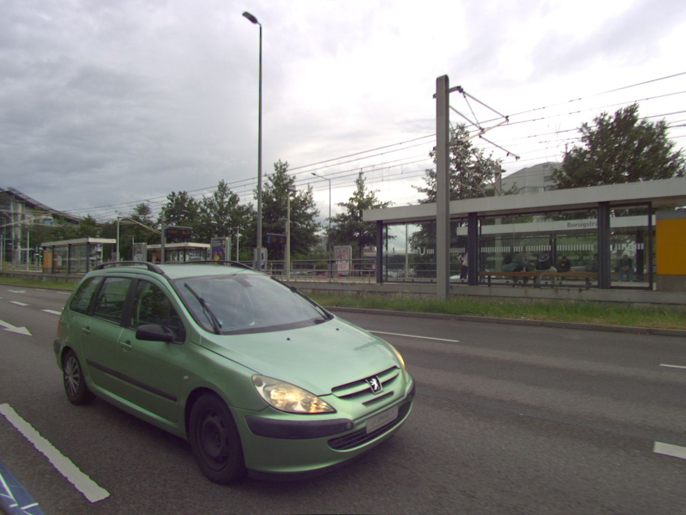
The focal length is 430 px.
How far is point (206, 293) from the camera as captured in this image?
556cm

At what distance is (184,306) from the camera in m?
5.11

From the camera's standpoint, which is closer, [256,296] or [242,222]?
[256,296]

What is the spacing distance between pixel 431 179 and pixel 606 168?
1534cm

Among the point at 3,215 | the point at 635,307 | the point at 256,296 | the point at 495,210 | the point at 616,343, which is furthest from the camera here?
the point at 3,215

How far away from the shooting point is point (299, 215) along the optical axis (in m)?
50.7

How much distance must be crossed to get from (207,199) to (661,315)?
57640 mm

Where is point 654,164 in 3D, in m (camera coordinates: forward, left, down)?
(29.23, -20.95, -6.07)

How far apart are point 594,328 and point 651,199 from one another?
4.42 m

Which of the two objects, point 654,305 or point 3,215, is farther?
point 3,215

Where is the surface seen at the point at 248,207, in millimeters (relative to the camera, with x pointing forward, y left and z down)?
(59506, 13256, -6805)

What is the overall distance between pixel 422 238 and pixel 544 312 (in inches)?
1394

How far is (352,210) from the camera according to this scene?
4420 cm

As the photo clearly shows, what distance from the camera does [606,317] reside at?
9912 millimetres

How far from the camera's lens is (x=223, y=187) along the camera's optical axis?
5980 cm

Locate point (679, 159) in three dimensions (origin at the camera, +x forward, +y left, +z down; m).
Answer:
(28.14, -21.75, -6.14)

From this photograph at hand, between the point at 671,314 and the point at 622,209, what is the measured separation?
2864 millimetres

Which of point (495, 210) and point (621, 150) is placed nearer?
point (495, 210)

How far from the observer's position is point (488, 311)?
443 inches

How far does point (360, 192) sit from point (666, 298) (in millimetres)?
36988

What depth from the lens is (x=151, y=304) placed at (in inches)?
186

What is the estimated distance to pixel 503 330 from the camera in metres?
9.43

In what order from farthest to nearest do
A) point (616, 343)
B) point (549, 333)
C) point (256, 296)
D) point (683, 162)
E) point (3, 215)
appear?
point (3, 215), point (683, 162), point (549, 333), point (616, 343), point (256, 296)
